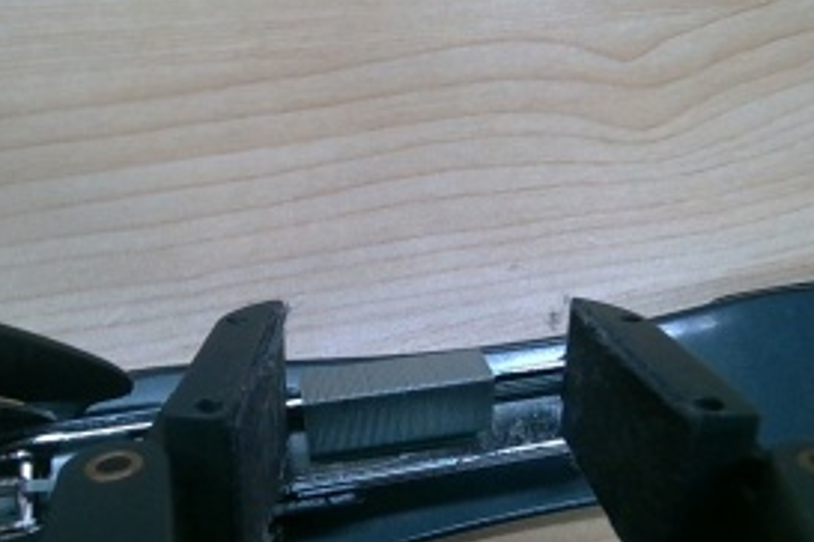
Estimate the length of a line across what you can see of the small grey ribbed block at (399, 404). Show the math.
Real span: about 1.7 cm
Endpoints: (393, 357), (405, 449)
Apparent span = sqrt((405 - 393)^2 + (449 - 357)^2) = 93 px
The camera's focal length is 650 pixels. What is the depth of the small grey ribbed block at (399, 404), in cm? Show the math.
Depth = focal length * real span / apparent span = 650 * 1.7 / 93 = 11.9 cm
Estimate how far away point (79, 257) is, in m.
0.167
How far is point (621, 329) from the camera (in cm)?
9.1
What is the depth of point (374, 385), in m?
0.116
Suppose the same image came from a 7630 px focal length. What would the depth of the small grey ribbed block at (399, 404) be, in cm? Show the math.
Depth = focal length * real span / apparent span = 7630 * 1.7 / 93 = 139.5 cm
